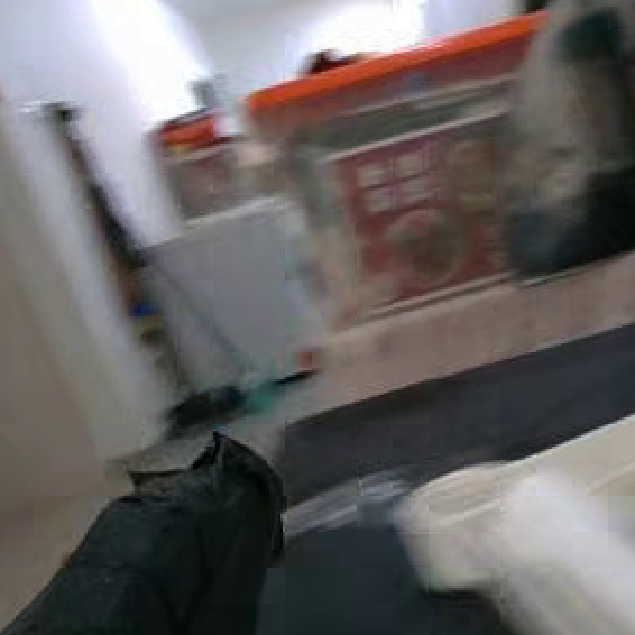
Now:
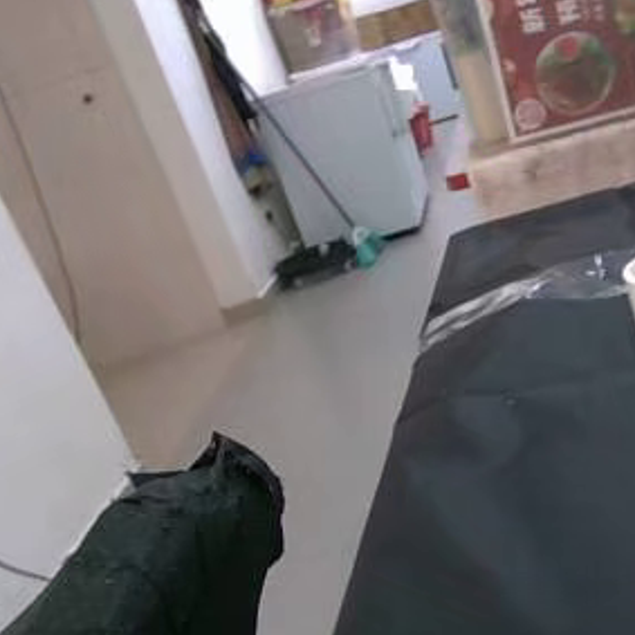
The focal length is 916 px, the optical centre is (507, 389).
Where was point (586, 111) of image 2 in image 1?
[439, 283]
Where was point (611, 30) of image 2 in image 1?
[456, 209]
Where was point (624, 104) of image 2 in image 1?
[476, 276]
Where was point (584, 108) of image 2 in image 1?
[437, 281]
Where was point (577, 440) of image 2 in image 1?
out of view
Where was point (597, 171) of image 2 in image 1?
[451, 343]
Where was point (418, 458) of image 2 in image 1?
out of view
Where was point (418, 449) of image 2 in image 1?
out of view
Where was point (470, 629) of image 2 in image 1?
out of view
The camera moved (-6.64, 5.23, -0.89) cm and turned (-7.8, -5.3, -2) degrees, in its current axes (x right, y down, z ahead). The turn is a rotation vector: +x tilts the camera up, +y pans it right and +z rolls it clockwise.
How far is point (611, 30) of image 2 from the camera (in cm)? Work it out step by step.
Match in image 1: (456, 209)
Lens distortion: small
With the camera's turn undone = (456, 209) rotated by (7.8, 5.3, 2) degrees = (549, 75)
Shift in x = 549 - 611 = -62 px
Pixels from centre = 549 - 507 = 42 px
Depth = (focal length * move right - pixels from centre * move ahead) / shift = (916 * (-6.64) - 42 * (-0.89)) / (-62) = (-6082.24 - (-37.38)) / (-62) = -6044.86 / (-62) = 97.5 cm
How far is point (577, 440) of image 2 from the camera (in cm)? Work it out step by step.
Match in image 1: out of view, so can't triangulate
Depth ~ 36.1 cm
